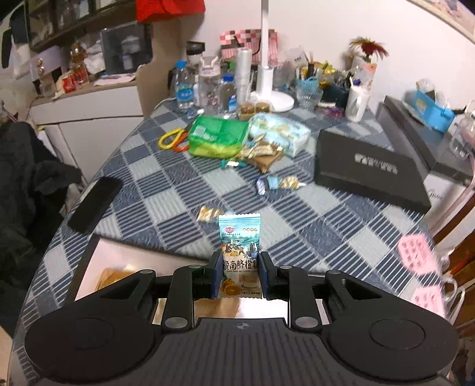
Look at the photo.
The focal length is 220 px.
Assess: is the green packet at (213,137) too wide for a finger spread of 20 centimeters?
no
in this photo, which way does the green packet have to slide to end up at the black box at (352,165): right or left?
right
